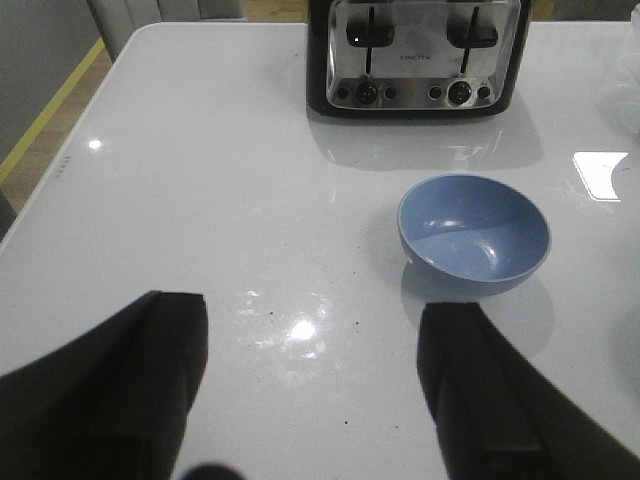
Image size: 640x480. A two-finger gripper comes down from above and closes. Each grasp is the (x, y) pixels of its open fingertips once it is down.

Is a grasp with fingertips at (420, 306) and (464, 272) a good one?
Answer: Yes

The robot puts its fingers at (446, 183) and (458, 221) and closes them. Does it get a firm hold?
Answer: Yes

